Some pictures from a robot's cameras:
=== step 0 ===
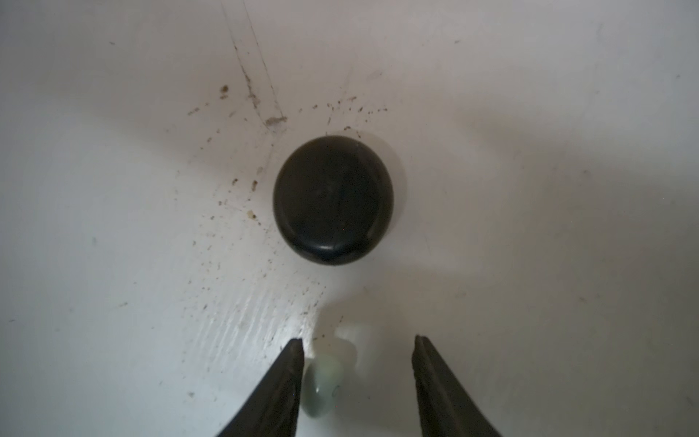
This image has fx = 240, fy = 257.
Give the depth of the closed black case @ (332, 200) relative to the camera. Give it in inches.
3.6 inches

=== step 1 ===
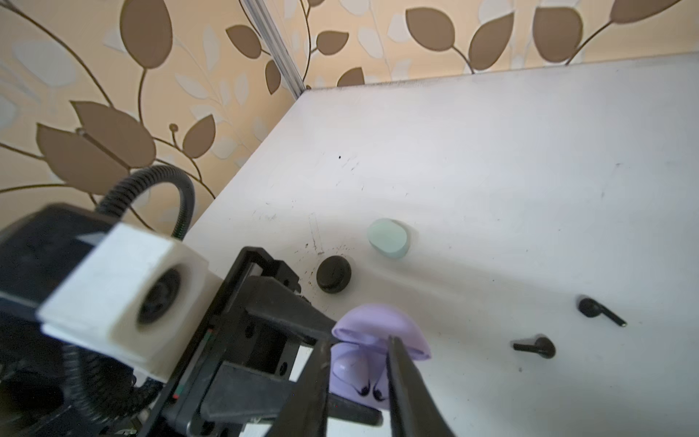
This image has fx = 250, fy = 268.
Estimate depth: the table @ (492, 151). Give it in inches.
15.0 inches

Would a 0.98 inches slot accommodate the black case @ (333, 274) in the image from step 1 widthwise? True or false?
false

